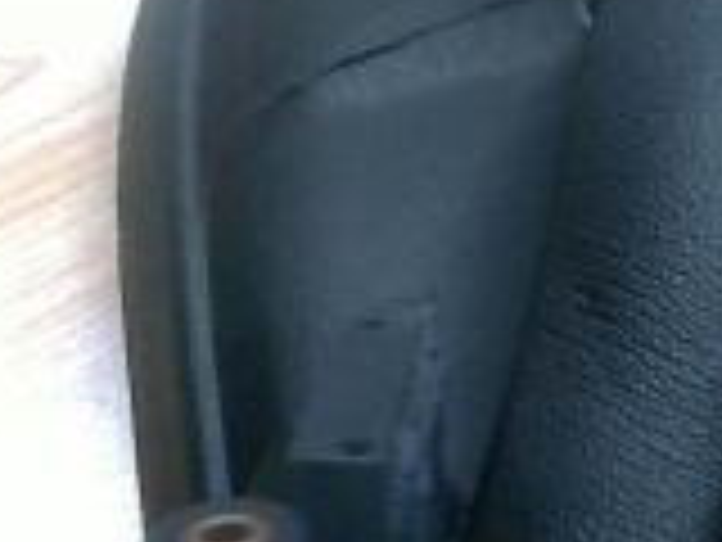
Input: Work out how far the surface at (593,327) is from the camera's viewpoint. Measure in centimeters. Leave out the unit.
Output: 8.4
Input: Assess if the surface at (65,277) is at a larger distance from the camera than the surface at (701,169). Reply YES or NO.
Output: YES.
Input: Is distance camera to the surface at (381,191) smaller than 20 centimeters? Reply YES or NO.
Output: YES.
